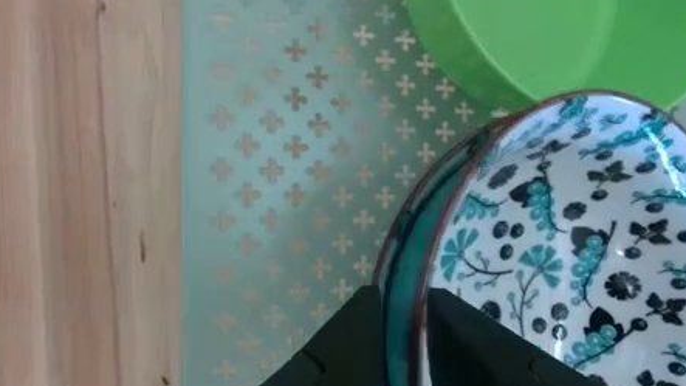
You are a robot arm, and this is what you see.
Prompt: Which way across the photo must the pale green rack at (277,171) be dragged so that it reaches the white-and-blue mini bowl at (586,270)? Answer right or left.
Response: Right.

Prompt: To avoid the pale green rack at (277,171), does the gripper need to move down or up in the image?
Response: Down.

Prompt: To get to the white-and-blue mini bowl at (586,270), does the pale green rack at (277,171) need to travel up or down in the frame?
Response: Down.

